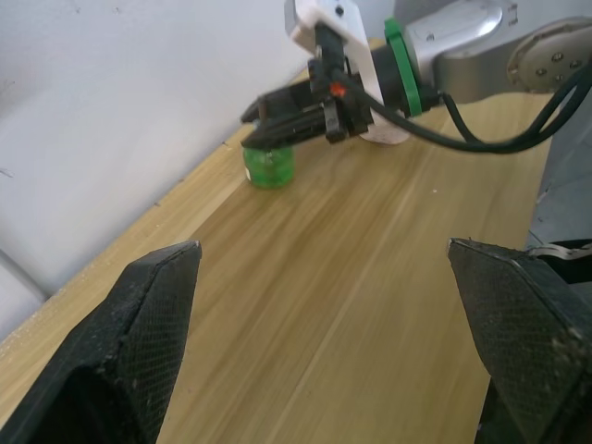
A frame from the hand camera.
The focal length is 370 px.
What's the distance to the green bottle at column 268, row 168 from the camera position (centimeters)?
30.6
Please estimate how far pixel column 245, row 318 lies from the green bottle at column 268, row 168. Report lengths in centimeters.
12.6
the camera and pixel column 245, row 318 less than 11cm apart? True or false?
false
